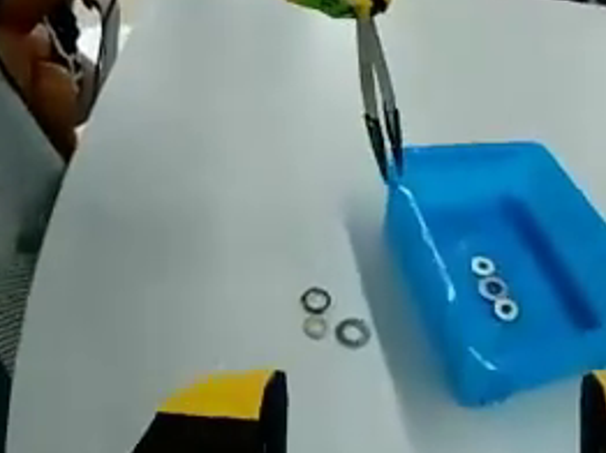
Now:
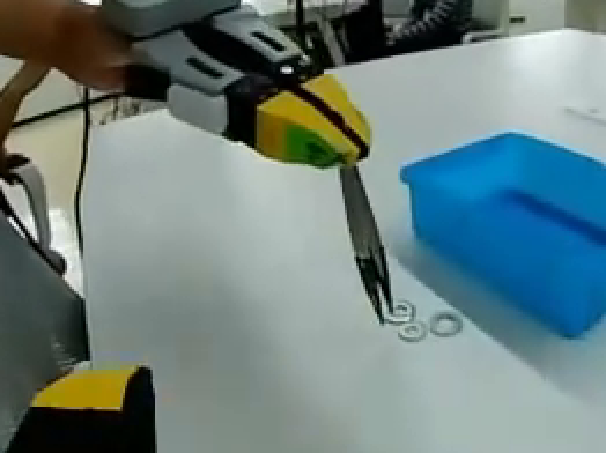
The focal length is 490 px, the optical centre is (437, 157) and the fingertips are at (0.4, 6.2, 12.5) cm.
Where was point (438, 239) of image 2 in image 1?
[399, 235]
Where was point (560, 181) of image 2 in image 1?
[562, 220]
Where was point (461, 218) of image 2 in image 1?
[418, 234]
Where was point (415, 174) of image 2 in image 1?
[403, 163]
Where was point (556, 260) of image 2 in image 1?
[487, 322]
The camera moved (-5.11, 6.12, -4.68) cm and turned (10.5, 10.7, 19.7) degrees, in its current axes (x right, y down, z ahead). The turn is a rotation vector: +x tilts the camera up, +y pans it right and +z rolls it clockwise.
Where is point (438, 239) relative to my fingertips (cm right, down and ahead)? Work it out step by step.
Same point in image 1: (399, 235)
Lens distortion: small
With the camera's turn undone = (399, 235) rotated by (-10.5, -10.7, -19.7) degrees = (349, 358)
Shift in y = 358 - 239 = 119 px
Pixels from centre = 358 - 157 = 201 px
Depth = (focal length * move down - pixels from centre * move ahead) / shift = (490 * 6.12 - 201 * (-4.68)) / 119 = (2998.8 - (-940.68)) / 119 = 3939.48 / 119 = 33.1 cm
Right of the camera = (x - centre x) * depth / focal length = (438 - 437) * 33.1 / 490 = 0.1 cm
Down from the camera = (y - centre y) * depth / focal length = (239 - 157) * 33.1 / 490 = 5.5 cm
Offset = (right, down, depth) - fingertips = (0.1, 5.5, 33.1) - (0.4, 6.2, 12.5) = (-0.3, -0.7, 20.6) cm
Would the fingertips close on that exact spot? no
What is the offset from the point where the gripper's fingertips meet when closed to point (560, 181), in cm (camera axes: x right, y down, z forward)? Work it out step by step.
Same point in image 1: (562, 220)
Lens distortion: small
With the camera's turn undone = (562, 220) rotated by (-10.5, -10.7, -19.7) degrees = (501, 278)
Shift in y = 278 - 181 = 97 px
Pixels from centre = 278 - 157 = 121 px
Depth = (focal length * move down - pixels from centre * move ahead) / shift = (490 * 6.12 - 121 * (-4.68)) / 97 = (2998.8 - (-566.28)) / 97 = 3565.08 / 97 = 36.8 cm
Right of the camera: about 9.5 cm
Down from the camera: about 1.8 cm
Offset = (right, down, depth) - fingertips = (9.5, 1.8, 36.8) - (0.4, 6.2, 12.5) = (9.1, -4.4, 24.3) cm
Would the fingertips close on that exact spot? no
